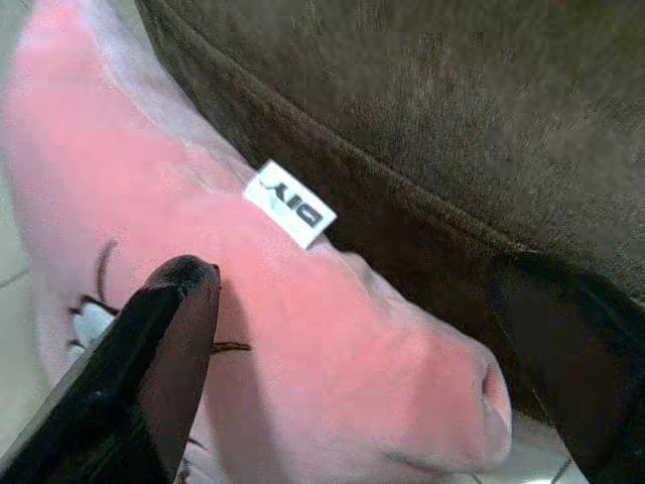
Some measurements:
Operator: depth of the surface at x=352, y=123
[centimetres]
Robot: 14.1 centimetres from the camera.
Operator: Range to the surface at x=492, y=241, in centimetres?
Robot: 12.8 centimetres from the camera.
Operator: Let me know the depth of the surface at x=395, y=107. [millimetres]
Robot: It's about 127 millimetres away.
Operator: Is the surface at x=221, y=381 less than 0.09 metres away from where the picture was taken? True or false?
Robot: false
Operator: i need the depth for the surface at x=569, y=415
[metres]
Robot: It's about 0.079 metres away.
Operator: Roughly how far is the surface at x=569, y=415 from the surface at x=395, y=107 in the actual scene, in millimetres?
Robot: Roughly 93 millimetres.
